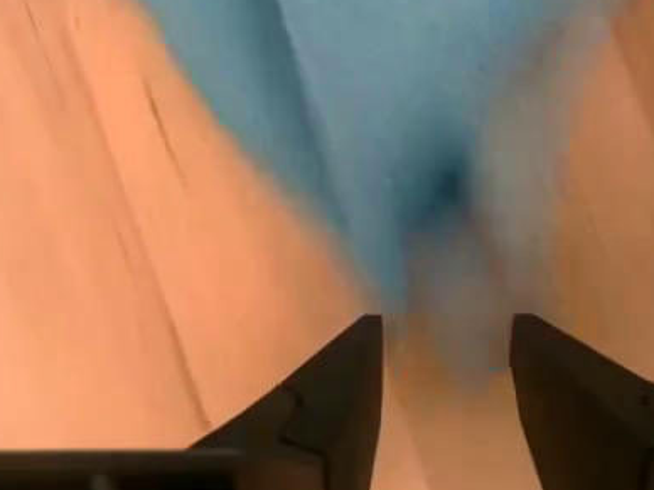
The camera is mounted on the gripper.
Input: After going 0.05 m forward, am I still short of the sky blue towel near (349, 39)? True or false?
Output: false
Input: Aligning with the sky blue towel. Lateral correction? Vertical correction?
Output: left 0.022 m; up 0.055 m
